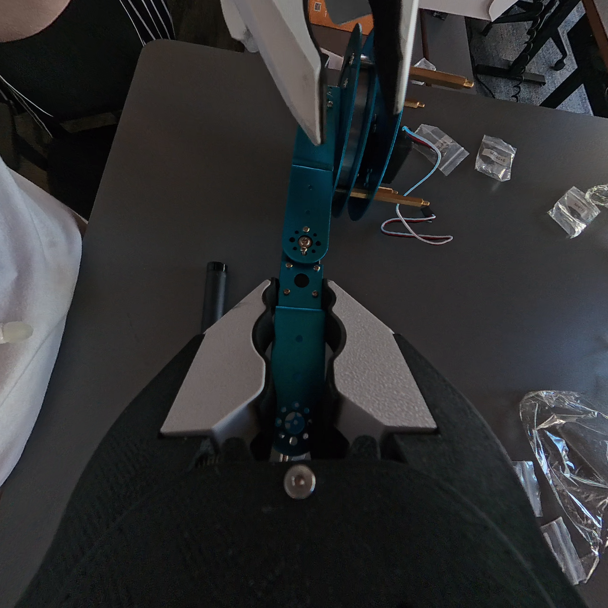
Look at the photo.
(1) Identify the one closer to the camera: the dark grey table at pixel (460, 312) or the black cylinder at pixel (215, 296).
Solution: The black cylinder.
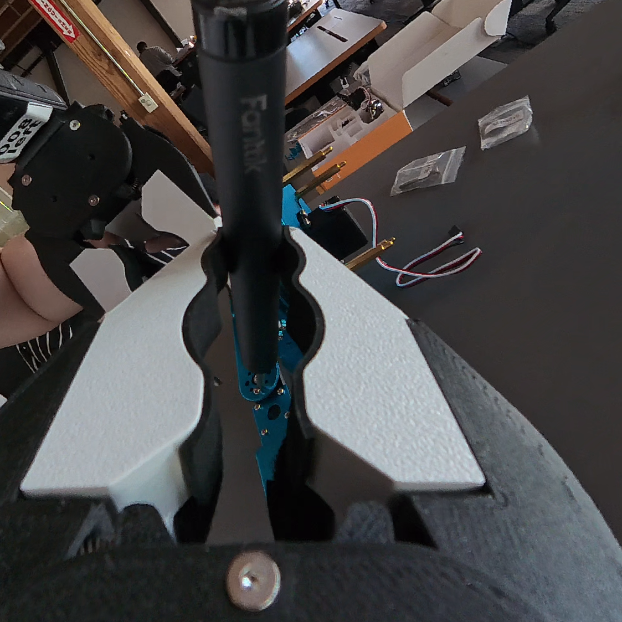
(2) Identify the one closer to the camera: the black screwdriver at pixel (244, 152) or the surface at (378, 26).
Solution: The black screwdriver at pixel (244, 152).
